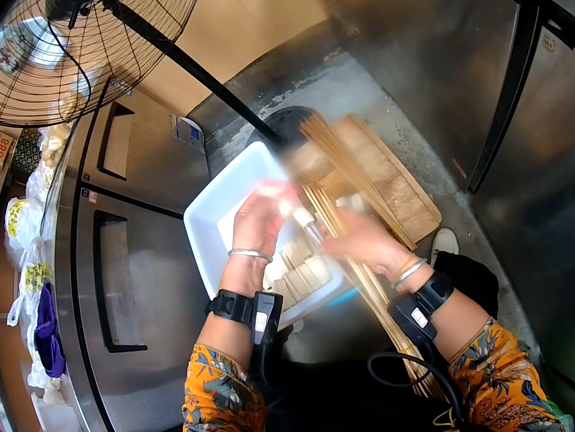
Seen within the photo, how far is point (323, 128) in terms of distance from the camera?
1.903 ft

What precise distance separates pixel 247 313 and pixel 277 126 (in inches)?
37.49

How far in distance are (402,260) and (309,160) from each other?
1.180ft

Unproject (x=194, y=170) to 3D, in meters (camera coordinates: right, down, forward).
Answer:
(-0.376, -0.181, 0.974)

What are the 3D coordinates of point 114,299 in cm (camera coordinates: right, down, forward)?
(-38.3, 16.6, 43.9)

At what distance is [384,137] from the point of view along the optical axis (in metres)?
0.915

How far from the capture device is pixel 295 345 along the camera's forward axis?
0.913 meters

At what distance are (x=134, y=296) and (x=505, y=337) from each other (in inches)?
26.42

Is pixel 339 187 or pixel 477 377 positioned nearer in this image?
pixel 477 377

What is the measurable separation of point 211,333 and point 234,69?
3.485ft

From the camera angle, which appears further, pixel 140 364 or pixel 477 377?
pixel 140 364

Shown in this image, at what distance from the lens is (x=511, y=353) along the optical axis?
0.178 metres

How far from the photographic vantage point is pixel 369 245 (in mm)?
303

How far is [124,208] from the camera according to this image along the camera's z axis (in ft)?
1.892

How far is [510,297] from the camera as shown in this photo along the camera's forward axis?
0.566 meters

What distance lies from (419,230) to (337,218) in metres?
0.191

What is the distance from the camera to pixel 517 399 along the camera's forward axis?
121mm

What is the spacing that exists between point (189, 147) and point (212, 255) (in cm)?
63.8

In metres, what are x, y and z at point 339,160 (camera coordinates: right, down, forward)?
(0.111, -0.121, 0.543)

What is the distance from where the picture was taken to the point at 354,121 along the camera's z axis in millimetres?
561
